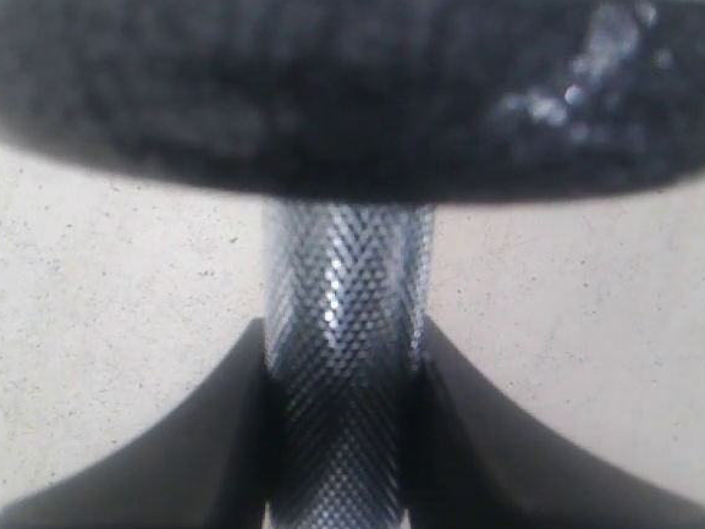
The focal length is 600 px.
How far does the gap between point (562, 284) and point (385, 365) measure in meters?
0.128

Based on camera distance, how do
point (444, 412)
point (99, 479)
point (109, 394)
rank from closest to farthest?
point (99, 479), point (444, 412), point (109, 394)

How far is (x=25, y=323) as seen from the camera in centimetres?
18.8

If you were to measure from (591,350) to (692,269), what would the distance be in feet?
0.143

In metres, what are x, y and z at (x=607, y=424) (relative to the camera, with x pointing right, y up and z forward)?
(0.081, -0.051, 0.198)

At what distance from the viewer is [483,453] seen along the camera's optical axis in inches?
2.87

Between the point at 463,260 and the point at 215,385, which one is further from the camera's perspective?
the point at 463,260

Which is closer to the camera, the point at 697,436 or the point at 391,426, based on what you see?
the point at 391,426

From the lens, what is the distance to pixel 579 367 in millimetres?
200

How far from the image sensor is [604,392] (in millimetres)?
199

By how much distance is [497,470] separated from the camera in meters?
0.069

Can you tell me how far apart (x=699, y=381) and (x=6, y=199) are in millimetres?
232

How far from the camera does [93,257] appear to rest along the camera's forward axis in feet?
0.629

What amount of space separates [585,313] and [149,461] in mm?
165

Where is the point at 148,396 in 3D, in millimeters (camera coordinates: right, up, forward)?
(-63, -41, 188)

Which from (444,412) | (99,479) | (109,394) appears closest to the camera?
(99,479)

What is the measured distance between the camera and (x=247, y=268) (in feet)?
0.636

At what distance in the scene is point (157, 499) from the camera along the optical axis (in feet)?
0.199

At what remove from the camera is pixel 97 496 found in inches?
2.37

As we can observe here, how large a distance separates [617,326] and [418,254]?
13.5 cm

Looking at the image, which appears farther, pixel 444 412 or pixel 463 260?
pixel 463 260

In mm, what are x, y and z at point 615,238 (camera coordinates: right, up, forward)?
(88, 9, 205)

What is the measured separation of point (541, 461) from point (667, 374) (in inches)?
6.00
